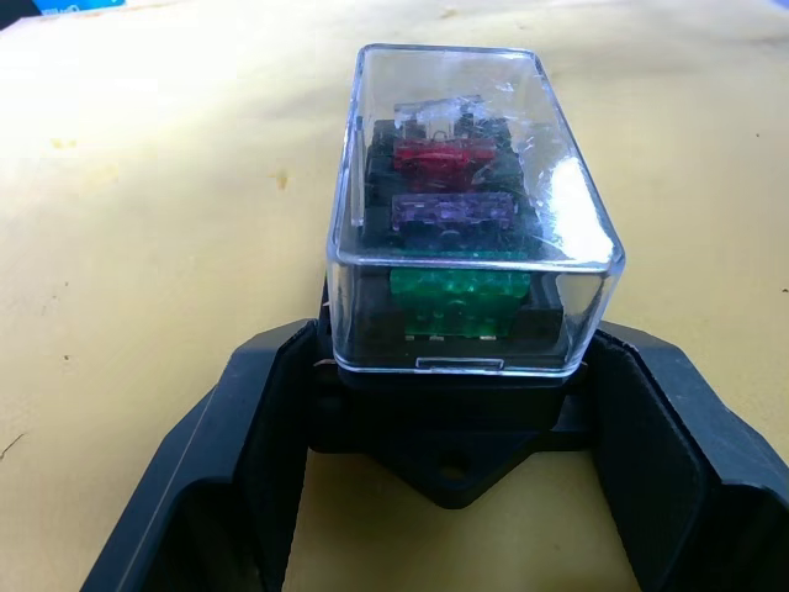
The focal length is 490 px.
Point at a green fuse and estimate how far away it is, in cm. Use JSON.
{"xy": [461, 302], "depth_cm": 7.1}
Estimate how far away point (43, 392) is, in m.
0.11
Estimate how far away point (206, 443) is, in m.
0.06
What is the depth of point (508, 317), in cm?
7.2
